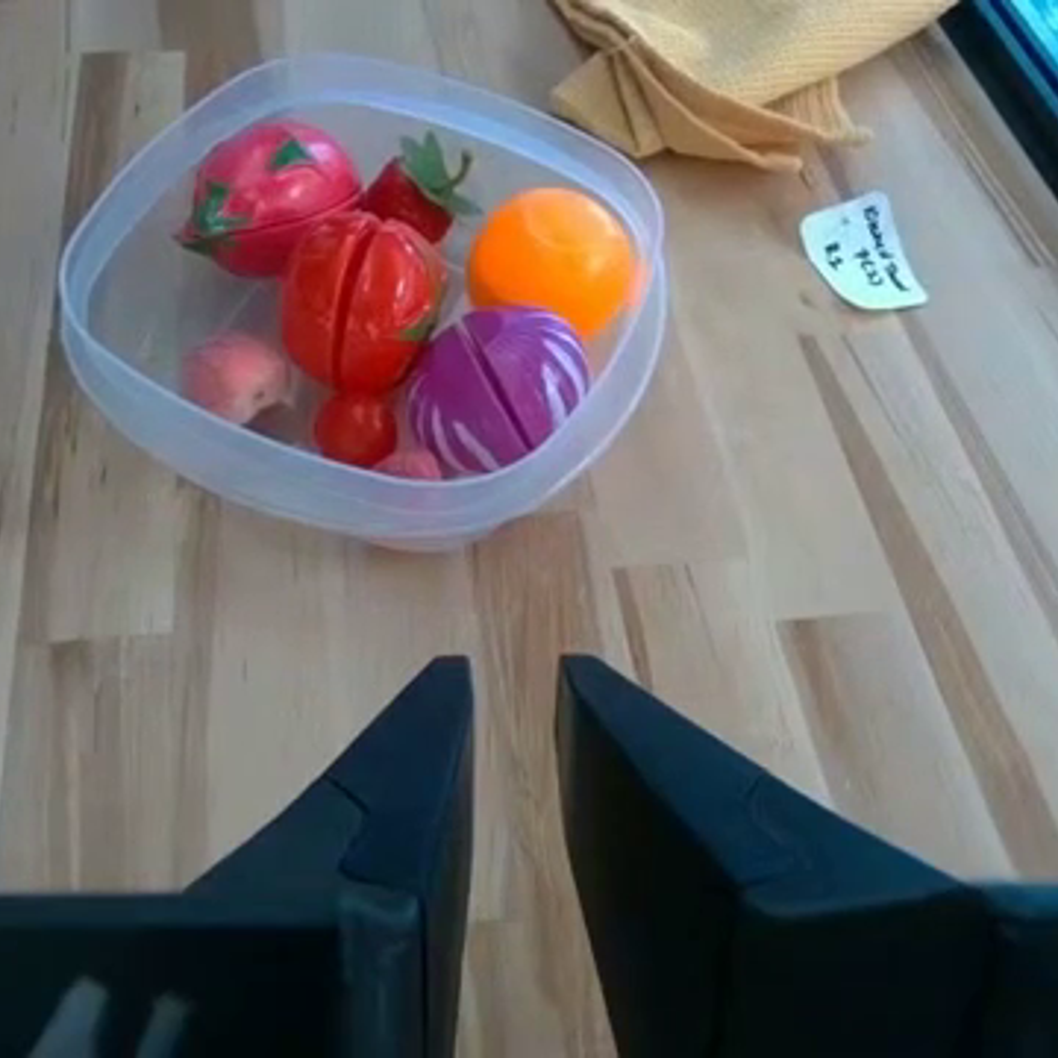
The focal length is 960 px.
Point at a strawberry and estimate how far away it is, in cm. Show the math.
Location: (412, 195)
Edges: (387, 165), (477, 214)
Span in the image = sqrt((477 - 387)**2 + (214 - 165)**2) = 102 px
Physical span ~ 3.4 cm
Depth = focal length * physical span / span in the image = 960 * 3.4 / 102 = 32.0 cm
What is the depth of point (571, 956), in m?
0.238
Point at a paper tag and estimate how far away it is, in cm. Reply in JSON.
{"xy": [850, 239], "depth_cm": 38.4}
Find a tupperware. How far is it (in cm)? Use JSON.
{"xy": [145, 295], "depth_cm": 34.4}
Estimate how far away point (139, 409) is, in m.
0.295
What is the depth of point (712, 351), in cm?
34.9
